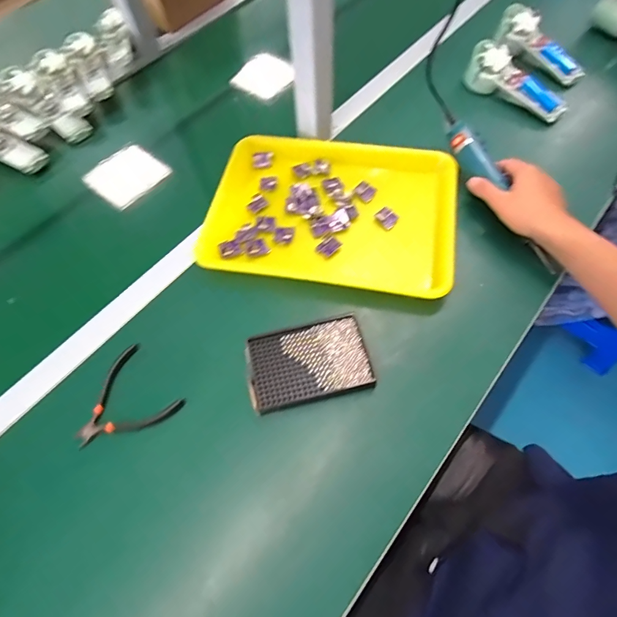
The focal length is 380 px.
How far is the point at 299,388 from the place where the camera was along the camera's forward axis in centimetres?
43.2

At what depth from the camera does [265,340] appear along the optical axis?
0.457 meters

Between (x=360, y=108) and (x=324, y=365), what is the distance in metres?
0.676

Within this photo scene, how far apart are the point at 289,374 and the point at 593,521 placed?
31.0 cm

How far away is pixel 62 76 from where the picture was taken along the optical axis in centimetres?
69.0

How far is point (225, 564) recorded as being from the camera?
47.0 centimetres

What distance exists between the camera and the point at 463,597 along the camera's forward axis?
388mm

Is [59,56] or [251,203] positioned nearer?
[251,203]

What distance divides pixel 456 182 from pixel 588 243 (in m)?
0.179

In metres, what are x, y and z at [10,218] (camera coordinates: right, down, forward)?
(-0.596, -0.179, 0.768)

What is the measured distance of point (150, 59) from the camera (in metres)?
0.756

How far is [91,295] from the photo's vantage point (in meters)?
1.121

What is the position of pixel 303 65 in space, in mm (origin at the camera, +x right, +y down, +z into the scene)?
(-7, -325, 513)

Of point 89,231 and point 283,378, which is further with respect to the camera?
point 89,231

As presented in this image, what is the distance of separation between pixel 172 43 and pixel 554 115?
28.61 inches

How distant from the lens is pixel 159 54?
76.6cm

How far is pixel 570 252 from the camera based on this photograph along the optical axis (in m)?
0.443

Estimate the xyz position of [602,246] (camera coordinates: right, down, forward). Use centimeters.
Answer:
(32.5, -6.9, 42.5)

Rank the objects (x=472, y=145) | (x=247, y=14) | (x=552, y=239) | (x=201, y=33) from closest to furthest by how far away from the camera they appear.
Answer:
(x=552, y=239), (x=472, y=145), (x=201, y=33), (x=247, y=14)

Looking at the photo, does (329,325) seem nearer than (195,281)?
Yes

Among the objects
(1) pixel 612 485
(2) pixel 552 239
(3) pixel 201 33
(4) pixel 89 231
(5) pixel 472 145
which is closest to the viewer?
(1) pixel 612 485

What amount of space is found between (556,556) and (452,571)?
0.120 meters

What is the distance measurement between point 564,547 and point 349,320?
0.963 ft
